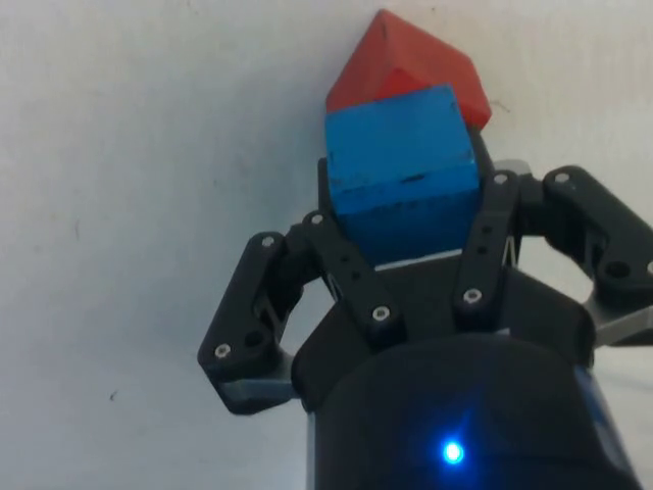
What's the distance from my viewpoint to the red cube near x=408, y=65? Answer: approx. 23.8 cm
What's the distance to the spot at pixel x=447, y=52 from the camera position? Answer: approx. 27.1 cm
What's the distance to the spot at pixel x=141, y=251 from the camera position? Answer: approx. 35.7 cm
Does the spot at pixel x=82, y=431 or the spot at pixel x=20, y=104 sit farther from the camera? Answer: the spot at pixel x=82, y=431
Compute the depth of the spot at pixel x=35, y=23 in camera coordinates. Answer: approx. 25.6 cm
